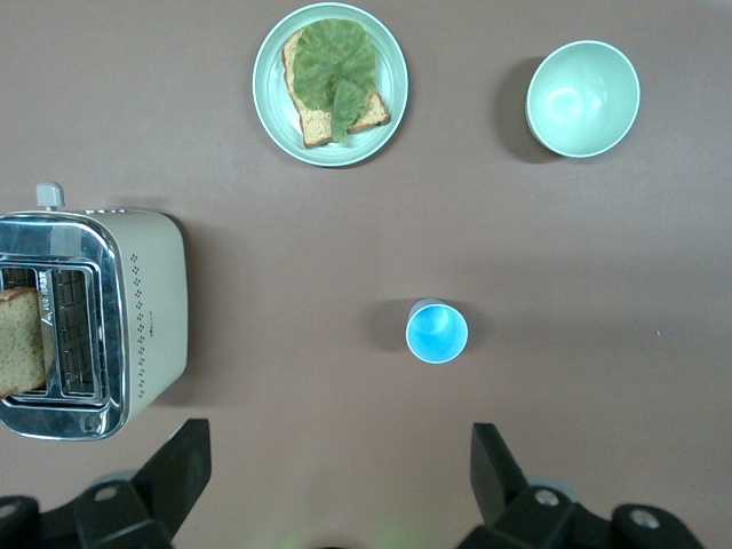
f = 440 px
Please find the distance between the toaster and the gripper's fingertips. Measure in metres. 0.393 m
